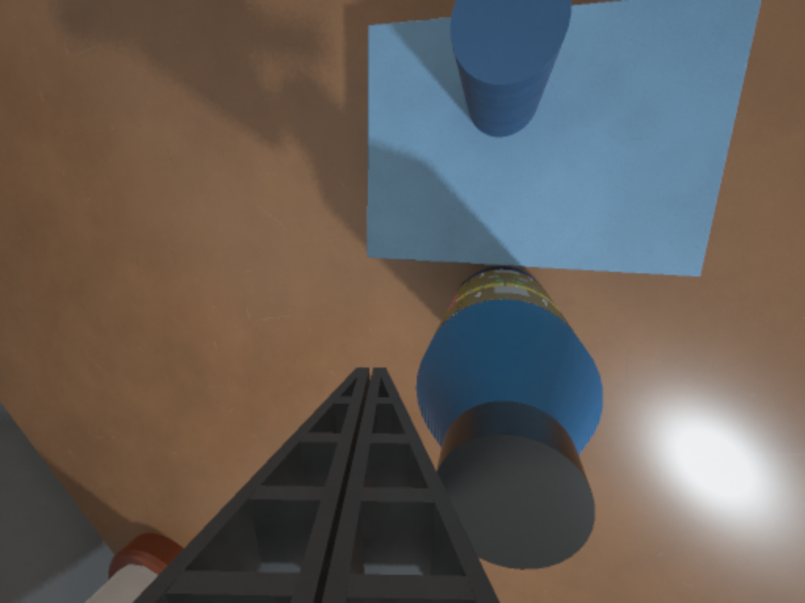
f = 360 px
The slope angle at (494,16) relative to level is 0 deg.
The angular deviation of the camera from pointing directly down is 19 deg.
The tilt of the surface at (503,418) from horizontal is 90 deg.
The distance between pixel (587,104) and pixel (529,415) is 0.139 m.
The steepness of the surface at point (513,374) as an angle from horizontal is 63 deg.
